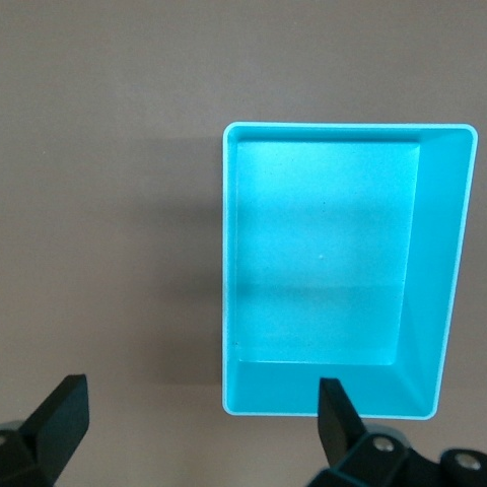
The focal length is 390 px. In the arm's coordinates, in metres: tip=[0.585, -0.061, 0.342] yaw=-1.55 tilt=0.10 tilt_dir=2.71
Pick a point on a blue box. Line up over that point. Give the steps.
Blue box: pixel (344, 213)
Spot straight below the gripper: (230, 251)
Gap right in the picture ≈ 0.139 m
Gap up in the picture ≈ 0.030 m
Picture right, in the arm's axes = (cos(yaw), sin(yaw)) = (cos(-1.55), sin(-1.55)) = (0.021, -1.000)
Picture up, in the arm's axes = (-sin(yaw), cos(yaw)) = (1.000, 0.021)
Move = gap right × picture right + gap up × picture up = 0.139 × (0.021, -1.000) + 0.030 × (1.000, 0.021) = (0.033, -0.138) m
Target = tip + move = (0.585, -0.061) + (0.033, -0.138) = (0.618, -0.199) m
Distance to move = √(0.033² + (-0.138)²) = 0.142 m
Lined up before the move (within 0.02 m)? 0.142 ≥ 0.02, so no
